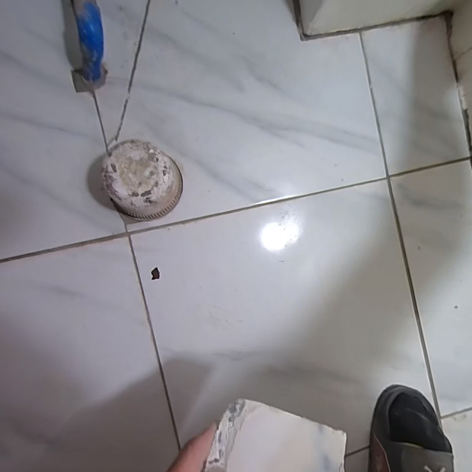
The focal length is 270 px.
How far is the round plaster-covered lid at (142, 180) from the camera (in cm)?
32.1
